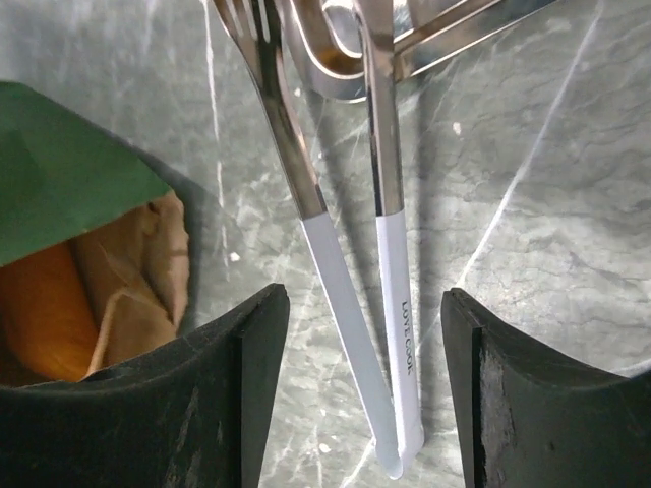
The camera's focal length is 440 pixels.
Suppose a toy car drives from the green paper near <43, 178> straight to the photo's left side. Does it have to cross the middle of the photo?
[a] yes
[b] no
[b]
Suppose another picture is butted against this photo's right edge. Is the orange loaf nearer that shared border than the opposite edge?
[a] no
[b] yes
[a]
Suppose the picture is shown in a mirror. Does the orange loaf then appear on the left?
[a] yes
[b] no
[b]
